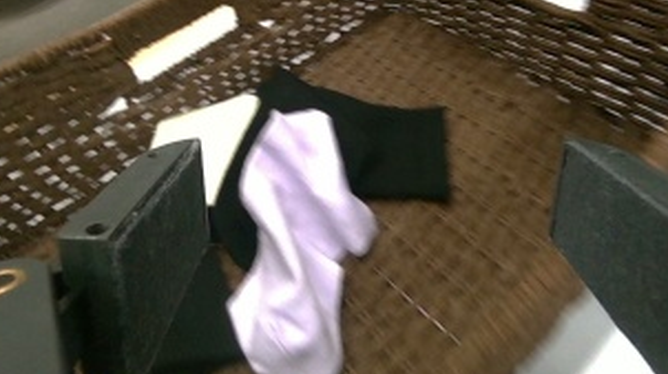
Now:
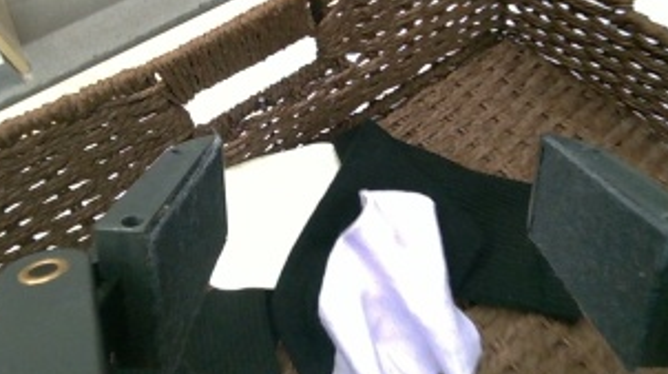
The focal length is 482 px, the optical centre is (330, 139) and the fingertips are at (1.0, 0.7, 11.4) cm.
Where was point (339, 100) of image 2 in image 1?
[259, 60]
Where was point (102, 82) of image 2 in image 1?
[60, 40]
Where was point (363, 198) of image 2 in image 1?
[274, 118]
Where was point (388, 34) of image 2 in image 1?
[293, 4]
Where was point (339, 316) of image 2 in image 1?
[260, 205]
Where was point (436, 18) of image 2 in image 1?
out of view
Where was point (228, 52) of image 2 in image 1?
[162, 16]
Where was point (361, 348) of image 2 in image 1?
[279, 228]
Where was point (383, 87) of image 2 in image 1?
[298, 52]
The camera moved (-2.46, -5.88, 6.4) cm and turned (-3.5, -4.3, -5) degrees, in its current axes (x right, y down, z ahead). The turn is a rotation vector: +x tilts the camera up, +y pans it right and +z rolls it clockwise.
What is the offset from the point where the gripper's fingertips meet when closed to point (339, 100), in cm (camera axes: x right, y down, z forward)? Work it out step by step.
In image 1: (259, 60)
Lens distortion: small
With the camera's turn undone = (259, 60) rotated by (3.5, 4.3, 5) degrees = (303, 26)
Parallax in y = 26 - 100 = -74 px
Pixels from centre = 26 - 139 = -113 px
Depth = (focal length * move down - pixels from centre * move ahead) / parallax = (482 * (-5.88) - (-113) * 6.4) / (-74) = (-2834.16 - (-723.2)) / (-74) = -2110.96 / (-74) = 28.5 cm
Right of the camera = (x - centre x) * depth / focal length = (339 - 330) * 28.5 / 482 = 0.5 cm
Down from the camera = (y - centre y) * depth / focal length = (100 - 139) * 28.5 / 482 = -2.3 cm
Offset = (right, down, depth) - fingertips = (0.5, -2.3, 28.5) - (1.0, 0.7, 11.4) = (-0.5, -3.0, 17.1) cm
If I closed now, would that point be between the fingertips? no
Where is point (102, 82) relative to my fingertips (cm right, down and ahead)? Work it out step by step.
In image 1: (60, 40)
Lens distortion: small
With the camera's turn undone = (60, 40) rotated by (3.5, 4.3, 5) degrees = (112, -8)
Parallax in y = -8 - 82 = -90 px
Pixels from centre = -8 - 139 = -147 px
Depth = (focal length * move down - pixels from centre * move ahead) / parallax = (482 * (-5.88) - (-147) * 6.4) / (-90) = (-2834.16 - (-940.8)) / (-90) = -1893.36 / (-90) = 21.0 cm
Right of the camera = (x - centre x) * depth / focal length = (102 - 330) * 21.0 / 482 = -9.9 cm
Down from the camera = (y - centre y) * depth / focal length = (82 - 139) * 21.0 / 482 = -2.5 cm
Offset = (right, down, depth) - fingertips = (-9.9, -2.5, 21.0) - (1.0, 0.7, 11.4) = (-10.9, -3.2, 9.6) cm
If I closed now, would that point be between the fingertips? no
